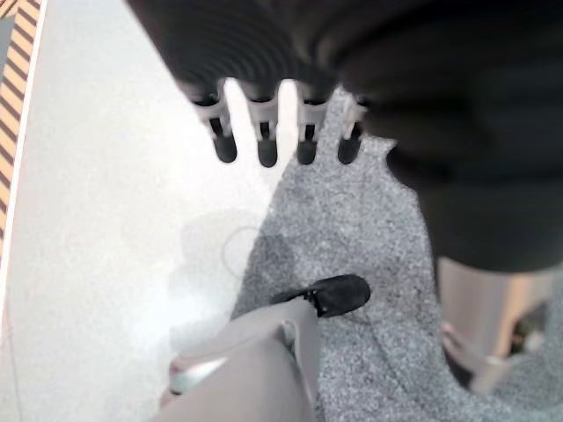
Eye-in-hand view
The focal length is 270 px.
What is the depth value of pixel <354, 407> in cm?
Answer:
52.6cm.
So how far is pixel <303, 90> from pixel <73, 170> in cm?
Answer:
83.6cm.
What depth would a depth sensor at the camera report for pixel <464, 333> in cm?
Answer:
7.6cm.
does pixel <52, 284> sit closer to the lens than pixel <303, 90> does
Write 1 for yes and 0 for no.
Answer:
0
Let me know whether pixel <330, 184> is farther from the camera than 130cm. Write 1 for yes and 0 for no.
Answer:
0
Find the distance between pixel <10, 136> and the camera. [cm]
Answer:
75.9cm.
